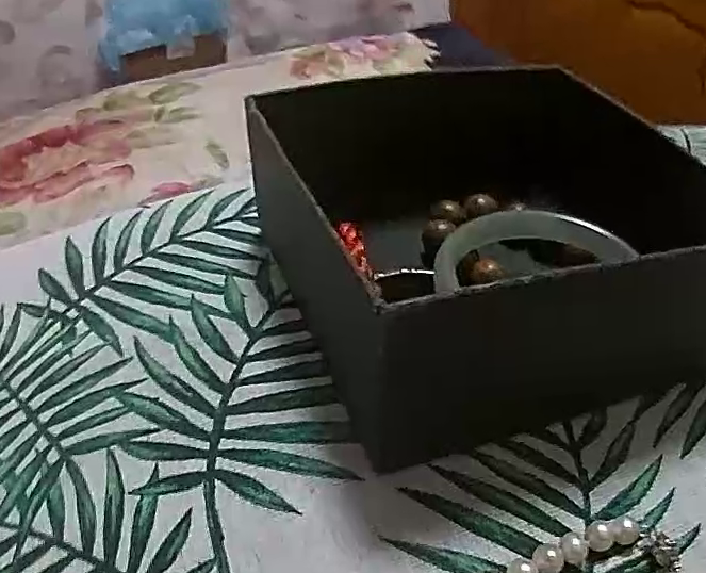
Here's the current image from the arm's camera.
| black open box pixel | (x=581, y=343) |
